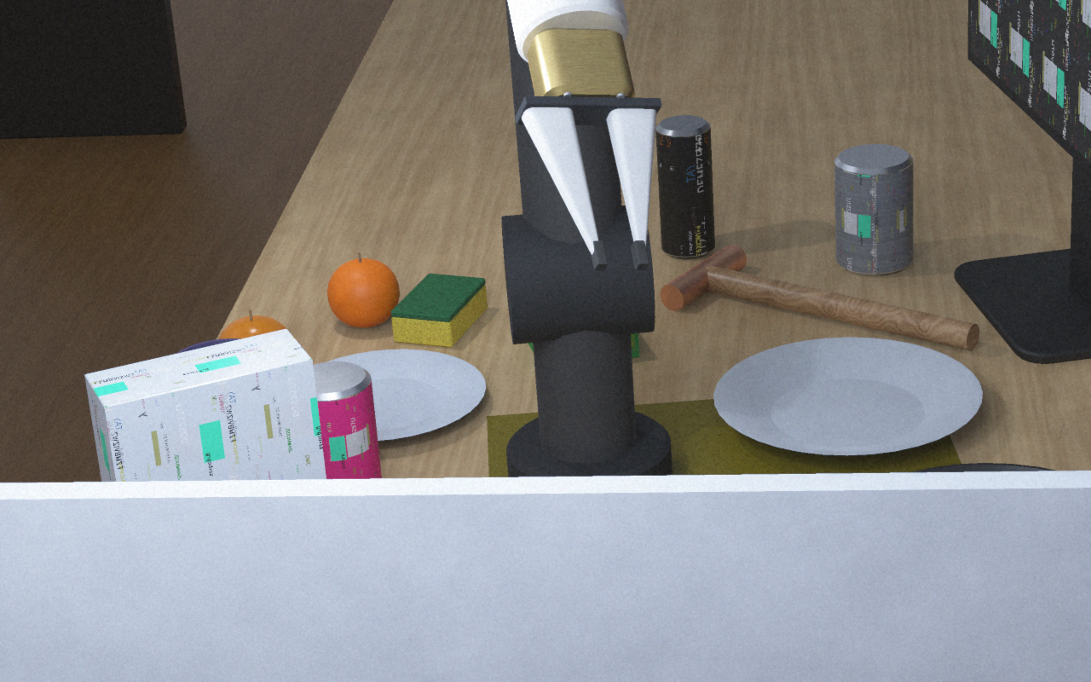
Can I get the width of the sponge seen at (439, 309)?
Best guess: 8 cm.
The sponge seen at (439, 309) is how far from the camera?
Approximately 222 cm.
camera to the hammer distance pls
Roughly 221 cm.
Give the depth of the plate seen at (848, 395) relative to the camera.
The camera is 206 cm from the plate seen at (848, 395).
